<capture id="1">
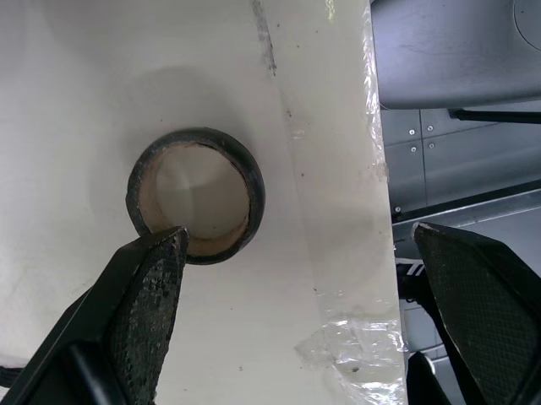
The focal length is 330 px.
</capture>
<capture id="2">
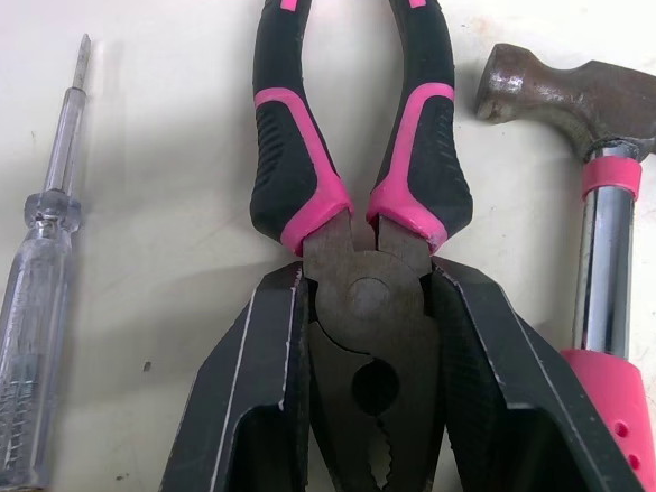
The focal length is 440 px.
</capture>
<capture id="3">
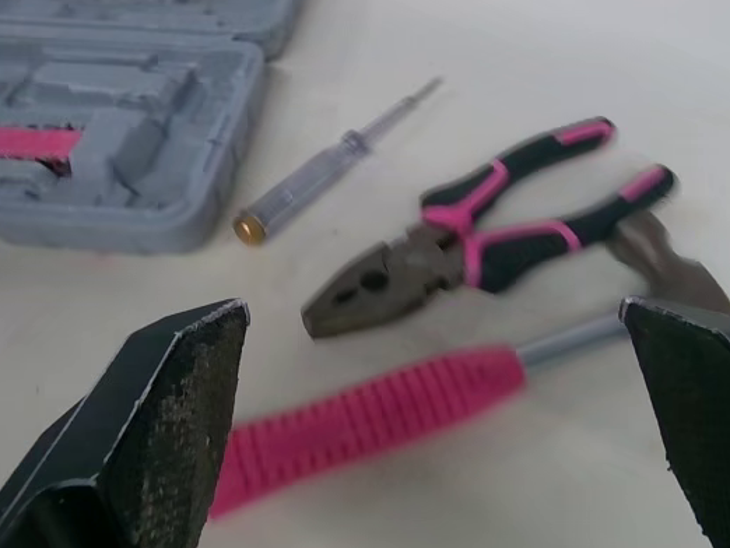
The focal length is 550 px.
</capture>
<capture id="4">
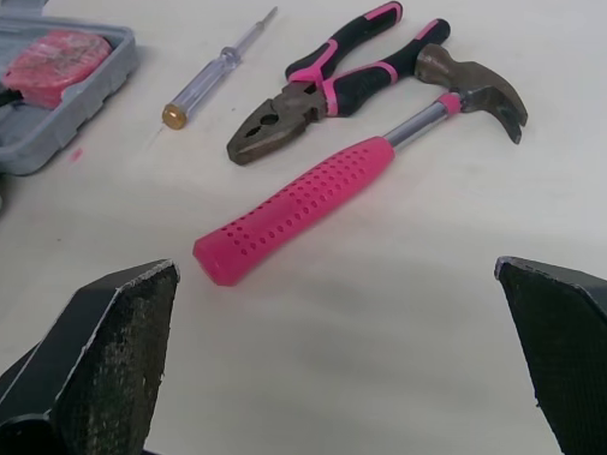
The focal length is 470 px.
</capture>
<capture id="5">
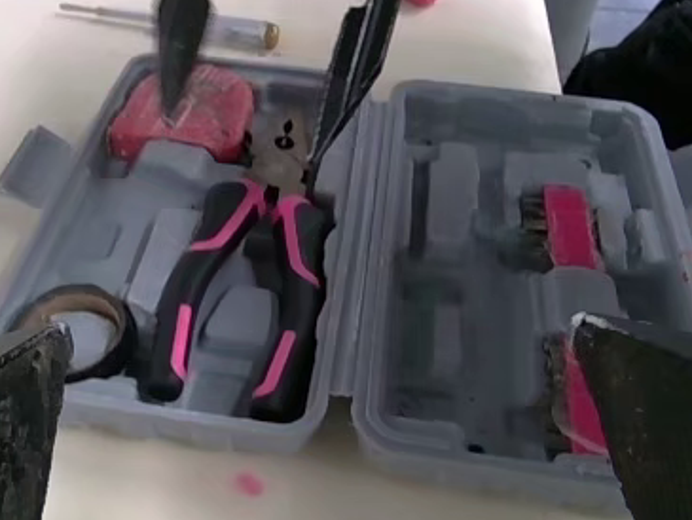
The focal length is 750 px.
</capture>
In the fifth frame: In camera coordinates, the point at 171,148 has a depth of 30.6 cm.
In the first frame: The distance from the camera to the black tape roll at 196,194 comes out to 11.0 cm.
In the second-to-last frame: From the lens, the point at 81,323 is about 6.4 cm away.
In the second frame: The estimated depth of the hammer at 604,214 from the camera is 9.6 cm.
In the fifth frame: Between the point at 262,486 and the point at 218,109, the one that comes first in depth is the point at 262,486.
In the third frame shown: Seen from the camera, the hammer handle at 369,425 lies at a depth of 15.8 cm.
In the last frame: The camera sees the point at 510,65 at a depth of 39.9 cm.
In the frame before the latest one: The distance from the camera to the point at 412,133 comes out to 23.4 cm.
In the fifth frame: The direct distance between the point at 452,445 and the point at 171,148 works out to 16.4 cm.
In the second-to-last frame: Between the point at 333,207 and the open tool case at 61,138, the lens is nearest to the point at 333,207.
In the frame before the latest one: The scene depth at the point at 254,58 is 30.4 cm.
